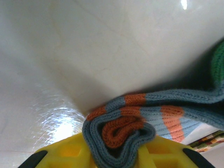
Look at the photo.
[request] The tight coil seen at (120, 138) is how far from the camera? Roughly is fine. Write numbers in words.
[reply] Seven centimetres.
